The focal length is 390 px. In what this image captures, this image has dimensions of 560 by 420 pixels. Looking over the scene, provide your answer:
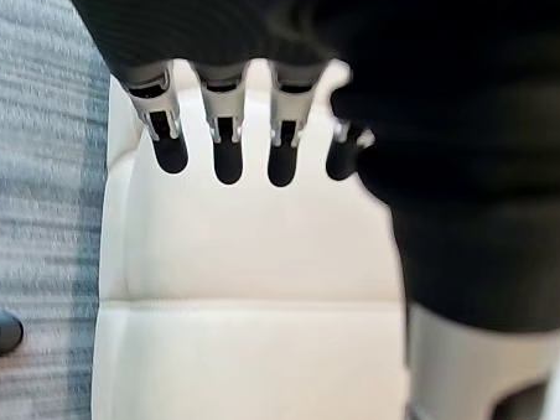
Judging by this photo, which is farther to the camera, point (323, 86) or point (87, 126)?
point (87, 126)

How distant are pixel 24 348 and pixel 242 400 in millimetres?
440

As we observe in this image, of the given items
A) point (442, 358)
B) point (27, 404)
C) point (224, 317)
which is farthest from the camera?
point (27, 404)

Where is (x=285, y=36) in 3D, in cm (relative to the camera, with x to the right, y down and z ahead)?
(0.1, -3.1, 7.3)

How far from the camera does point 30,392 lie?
1.823 feet

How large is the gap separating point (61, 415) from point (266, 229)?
49.8cm

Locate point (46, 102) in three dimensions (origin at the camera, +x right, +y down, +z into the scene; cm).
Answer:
(-37.0, -16.9, 64.2)

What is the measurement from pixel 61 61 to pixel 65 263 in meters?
0.33

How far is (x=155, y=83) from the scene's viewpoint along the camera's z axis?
12.1cm

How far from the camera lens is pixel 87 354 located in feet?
1.98

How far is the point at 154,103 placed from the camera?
13.6cm

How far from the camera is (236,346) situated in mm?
300

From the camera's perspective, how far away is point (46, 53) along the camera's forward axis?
0.66m

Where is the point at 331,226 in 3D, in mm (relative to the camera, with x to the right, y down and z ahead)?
(46, 15, 349)

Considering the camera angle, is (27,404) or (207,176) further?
(27,404)

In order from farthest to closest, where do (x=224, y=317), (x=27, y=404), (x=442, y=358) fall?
(x=27, y=404) → (x=224, y=317) → (x=442, y=358)

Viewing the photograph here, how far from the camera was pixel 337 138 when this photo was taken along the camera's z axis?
14.6 cm

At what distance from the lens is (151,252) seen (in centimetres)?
36.0

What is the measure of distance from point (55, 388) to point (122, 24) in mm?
655

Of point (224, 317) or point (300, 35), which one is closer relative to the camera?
point (300, 35)

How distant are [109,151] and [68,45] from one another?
187 millimetres

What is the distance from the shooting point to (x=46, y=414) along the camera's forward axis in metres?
0.56

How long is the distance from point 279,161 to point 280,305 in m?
0.16
